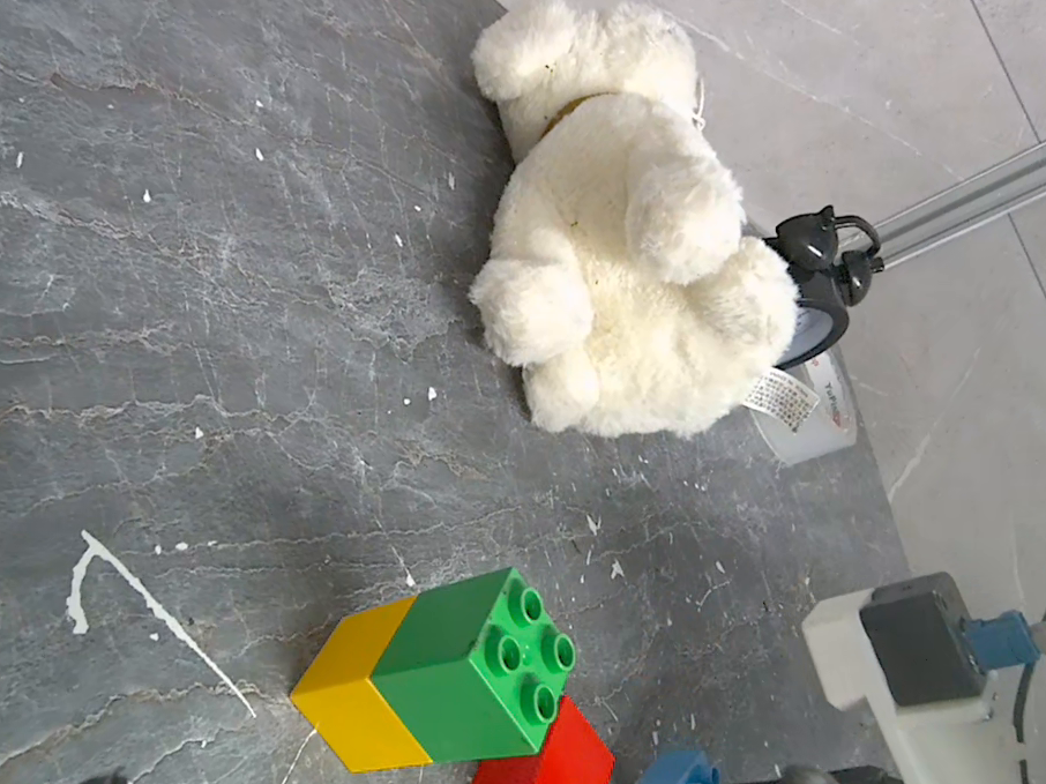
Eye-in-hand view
width (the white plush toy) (cm) ... 11
the white plush toy len (cm) ... 23
width across the green brick near x=472, y=670 (cm) ... 5
the white plush toy camera distance (cm) ... 36
range to the green brick near x=472, y=670 (cm) ... 19
